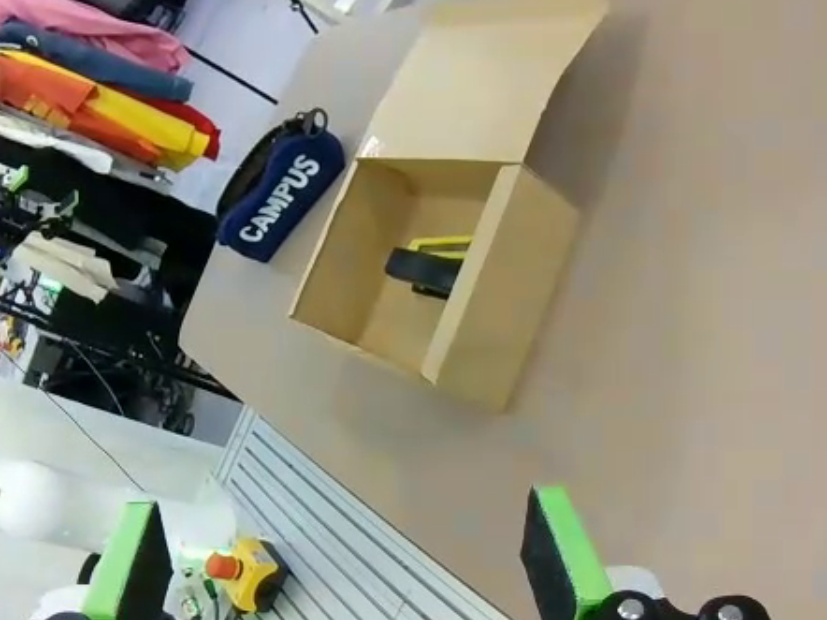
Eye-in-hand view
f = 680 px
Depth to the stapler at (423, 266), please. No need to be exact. around 62 centimeters
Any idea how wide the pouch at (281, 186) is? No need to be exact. around 11 centimeters
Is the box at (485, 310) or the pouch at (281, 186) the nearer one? the box
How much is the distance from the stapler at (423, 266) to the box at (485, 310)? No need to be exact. around 12 centimeters
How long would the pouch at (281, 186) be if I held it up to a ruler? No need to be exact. around 21 centimeters
